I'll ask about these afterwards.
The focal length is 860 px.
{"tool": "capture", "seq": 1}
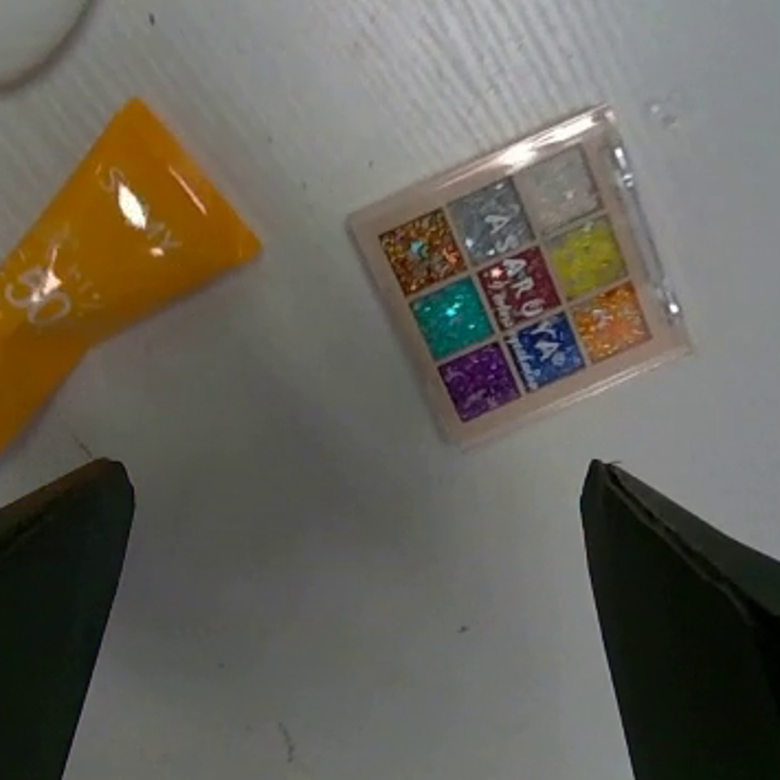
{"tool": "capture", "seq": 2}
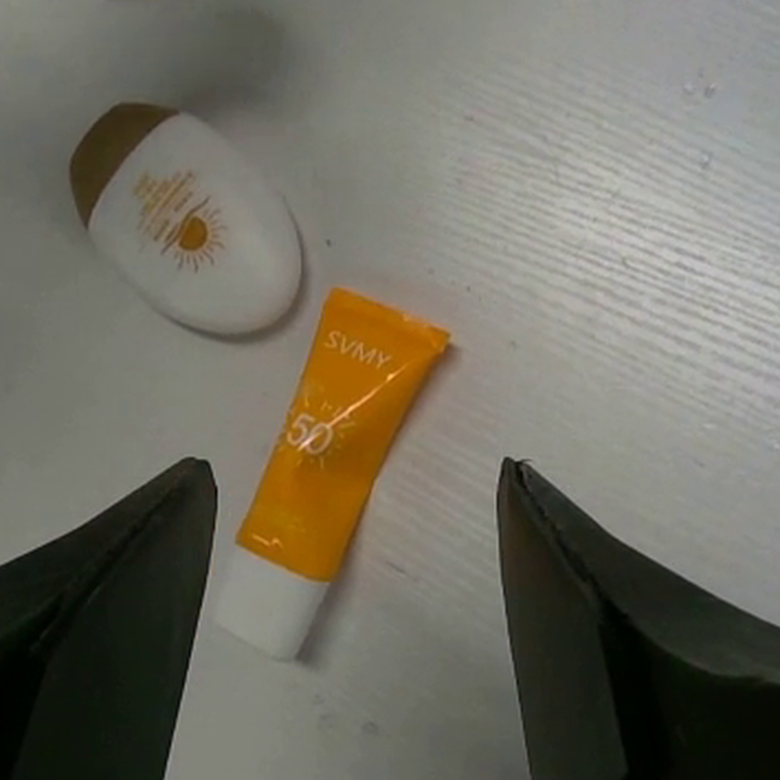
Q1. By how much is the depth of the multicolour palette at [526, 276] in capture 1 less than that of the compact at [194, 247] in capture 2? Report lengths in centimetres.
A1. 6.3 cm

